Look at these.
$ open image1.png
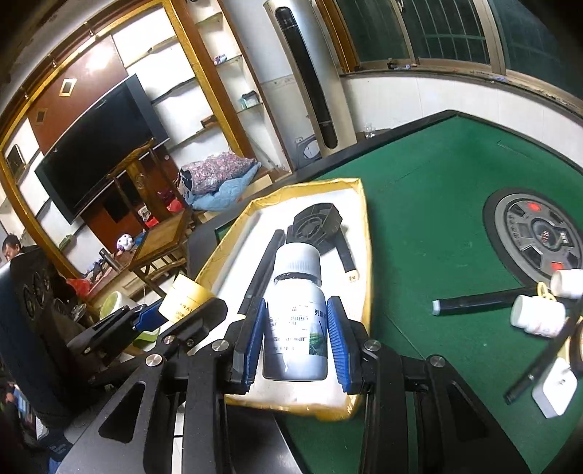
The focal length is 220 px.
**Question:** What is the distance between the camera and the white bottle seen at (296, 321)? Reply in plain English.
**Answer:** Roughly 10.1 cm.

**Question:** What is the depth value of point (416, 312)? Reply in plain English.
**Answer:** 17.1 cm from the camera.

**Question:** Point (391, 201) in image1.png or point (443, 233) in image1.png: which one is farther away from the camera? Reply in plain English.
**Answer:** Point (391, 201) in image1.png is farther.

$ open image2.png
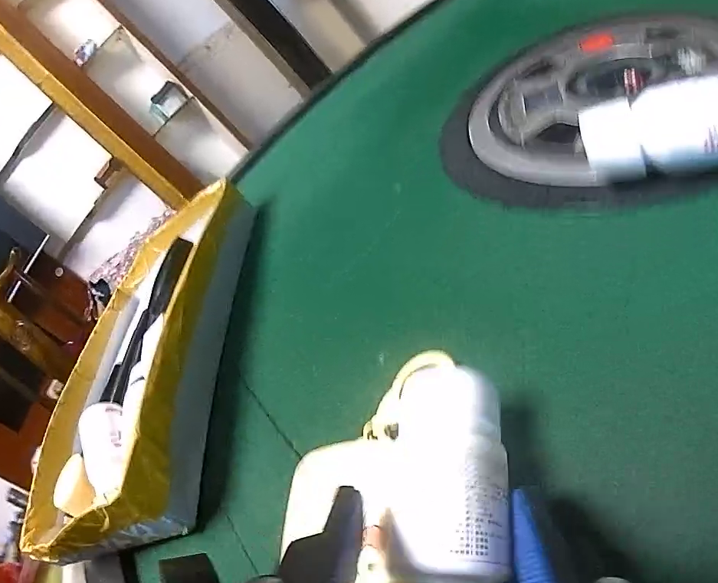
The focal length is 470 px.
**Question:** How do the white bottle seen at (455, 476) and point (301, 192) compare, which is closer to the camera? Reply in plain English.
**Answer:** It's the white bottle seen at (455, 476).

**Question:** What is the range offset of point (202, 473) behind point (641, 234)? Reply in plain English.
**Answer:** Roughly 7.0 cm farther from the camera.

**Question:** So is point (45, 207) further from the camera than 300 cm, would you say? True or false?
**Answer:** false

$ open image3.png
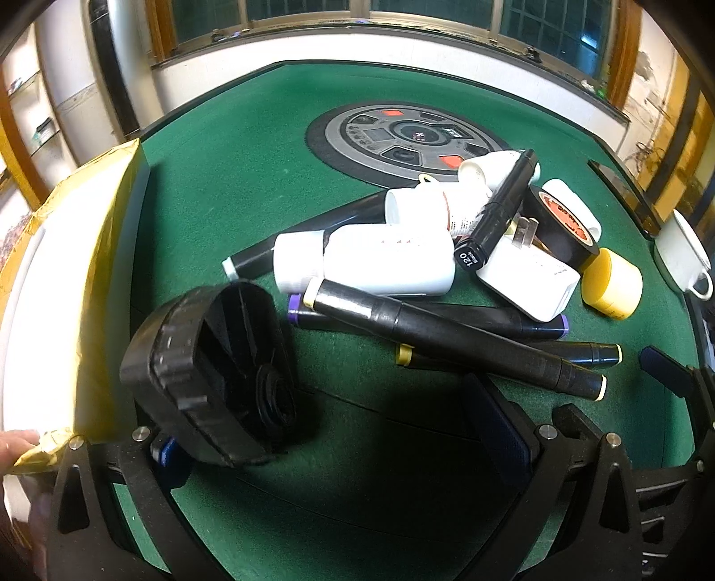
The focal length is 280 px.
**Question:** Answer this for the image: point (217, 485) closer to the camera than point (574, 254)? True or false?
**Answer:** true

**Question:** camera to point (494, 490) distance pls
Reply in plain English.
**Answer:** Approximately 8.3 cm.

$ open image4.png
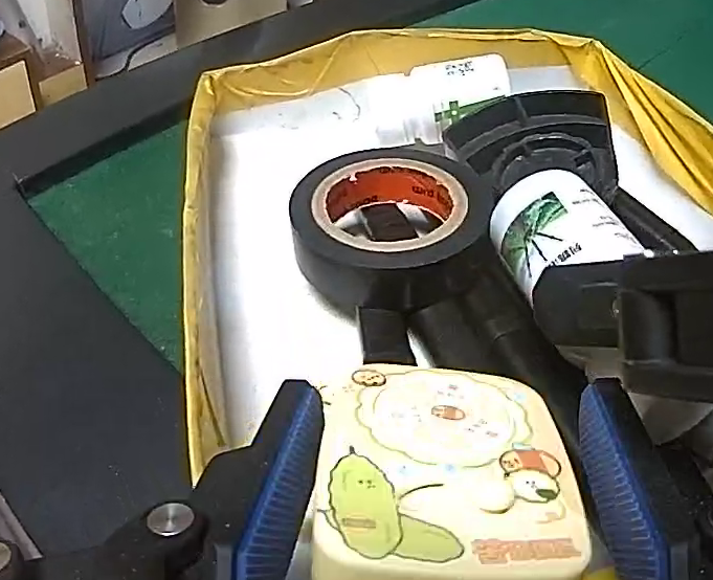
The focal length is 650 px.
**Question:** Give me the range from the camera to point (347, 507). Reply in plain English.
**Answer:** That's 10.0 cm.

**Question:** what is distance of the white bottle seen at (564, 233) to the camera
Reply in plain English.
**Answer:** 14.2 cm, roughly.

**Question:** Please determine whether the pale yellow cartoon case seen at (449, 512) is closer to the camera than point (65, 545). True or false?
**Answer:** true

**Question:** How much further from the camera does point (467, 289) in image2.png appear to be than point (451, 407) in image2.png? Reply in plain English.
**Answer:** By about 6.1 cm.

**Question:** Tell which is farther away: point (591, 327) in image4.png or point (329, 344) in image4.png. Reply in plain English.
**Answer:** Point (329, 344) in image4.png is farther.

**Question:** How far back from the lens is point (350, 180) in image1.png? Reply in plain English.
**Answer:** Estimated at 28.3 cm.

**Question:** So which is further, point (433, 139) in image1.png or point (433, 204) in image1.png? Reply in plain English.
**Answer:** Point (433, 139) in image1.png is the farther one.

